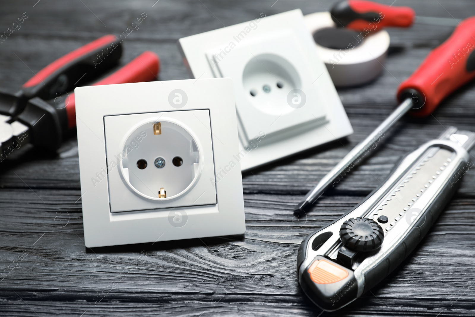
I'm wondering whether the white tape roll at (352,54) is less wide than 10 cm. Yes.
Identify the one closer to the camera: the socket round recess at (160,159) or the white power socket at (272,85). The socket round recess.
Width across the socket round recess at (160,159), please. 4.5 cm.
Is it the white tape roll at (352,54) or the screwdriver metal shaft at (352,157) that's closer to the camera? The screwdriver metal shaft.
Could you tell me the width of the screwdriver metal shaft at (352,157)? 0.6 cm.
How far does the white power socket at (272,85) sit from the screwdriver metal shaft at (352,157)? 6.8 cm.
